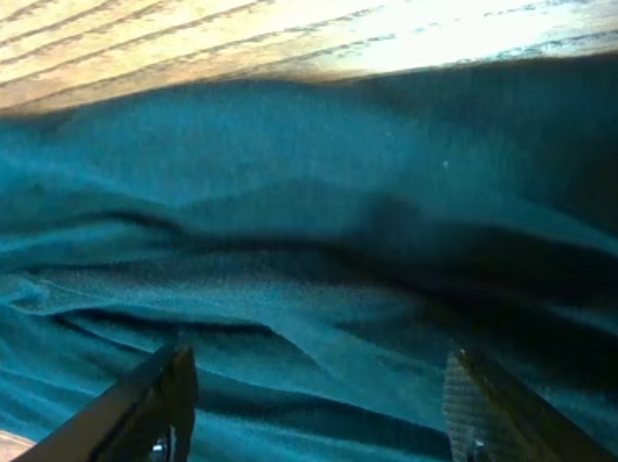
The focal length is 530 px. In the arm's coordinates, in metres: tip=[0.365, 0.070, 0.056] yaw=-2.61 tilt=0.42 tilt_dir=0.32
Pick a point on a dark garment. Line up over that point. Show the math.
Dark garment: pixel (576, 213)
Spot straight below the gripper: (405, 243)
Offset right in the image ≈ 0.040 m
Offset up in the image ≈ 0.017 m
Image right, in the arm's axes = (cos(yaw), sin(yaw)) = (cos(-2.61), sin(-2.61)) = (-0.862, -0.507)
Image up, in the arm's axes = (-sin(yaw), cos(yaw)) = (0.507, -0.862)
Move = offset right × image right + offset up × image up = 0.040 × (-0.862, -0.507) + 0.017 × (0.507, -0.862) = (-0.026, -0.035) m
Goal = tip + move = (0.365, 0.070) + (-0.026, -0.035) = (0.339, 0.035) m
Distance to move = √((-0.026)² + (-0.035)²) = 0.044 m
Lined up already (within 0.02 m)? 0.044 ≥ 0.02, so no
